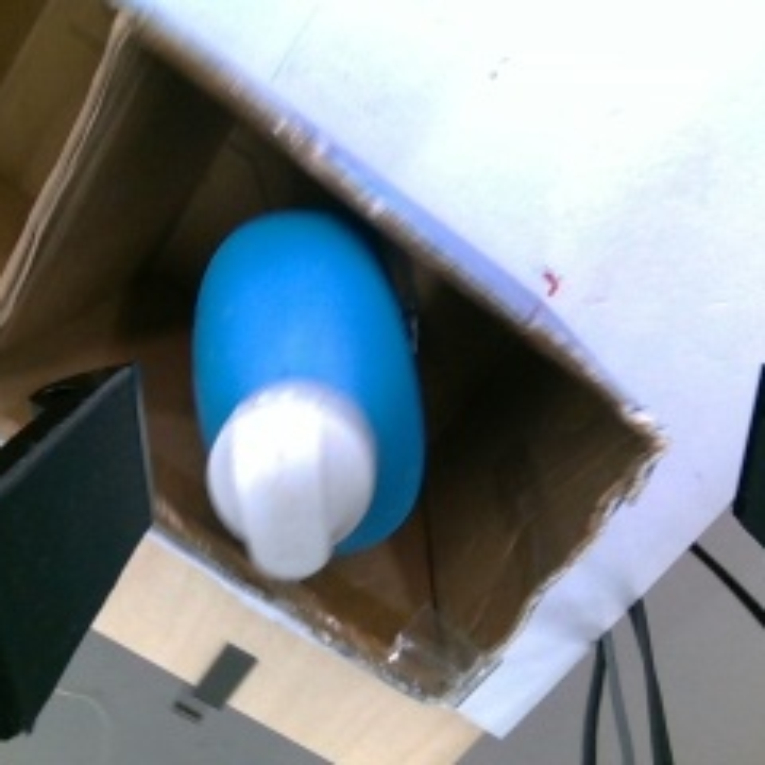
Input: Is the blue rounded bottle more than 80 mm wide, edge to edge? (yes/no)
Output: No
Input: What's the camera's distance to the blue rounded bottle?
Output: 149 mm
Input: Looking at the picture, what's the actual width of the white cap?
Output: 35 mm
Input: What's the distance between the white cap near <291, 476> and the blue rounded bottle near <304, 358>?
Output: 29 mm
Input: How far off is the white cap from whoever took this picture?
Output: 131 mm
